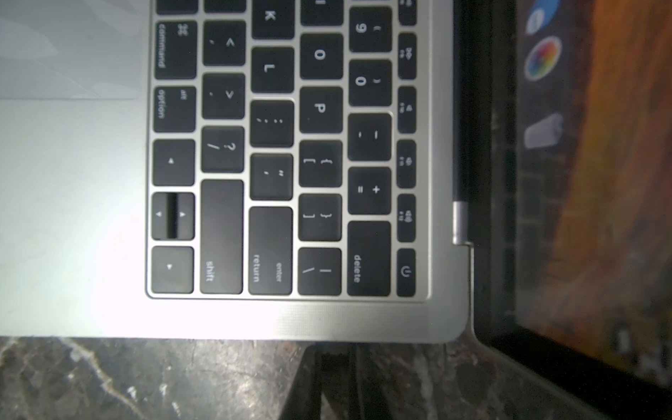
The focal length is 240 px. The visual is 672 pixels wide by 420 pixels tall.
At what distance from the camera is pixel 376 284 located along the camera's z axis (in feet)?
0.294

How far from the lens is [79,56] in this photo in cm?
9.4

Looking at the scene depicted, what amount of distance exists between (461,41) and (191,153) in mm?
107

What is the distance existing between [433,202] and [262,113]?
0.070 metres

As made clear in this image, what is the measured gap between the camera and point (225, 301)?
9.0 centimetres

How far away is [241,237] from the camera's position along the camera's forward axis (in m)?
0.089

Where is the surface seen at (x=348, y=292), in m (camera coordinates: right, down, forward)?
(0.005, 0.029, 0.090)

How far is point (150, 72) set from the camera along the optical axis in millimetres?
91

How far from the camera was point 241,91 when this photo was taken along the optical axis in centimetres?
9.0

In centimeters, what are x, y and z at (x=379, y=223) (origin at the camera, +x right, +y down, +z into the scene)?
(1.6, 0.5, 8.9)

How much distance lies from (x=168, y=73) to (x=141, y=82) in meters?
0.011

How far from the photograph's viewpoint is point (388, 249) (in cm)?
8.9

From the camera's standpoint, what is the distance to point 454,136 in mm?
89

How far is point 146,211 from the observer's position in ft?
0.294

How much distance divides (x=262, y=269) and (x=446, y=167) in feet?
0.252

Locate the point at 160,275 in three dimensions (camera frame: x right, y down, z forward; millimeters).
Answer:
(-67, 23, 90)

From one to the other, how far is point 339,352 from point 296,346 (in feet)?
0.058

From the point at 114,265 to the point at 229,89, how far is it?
0.253ft
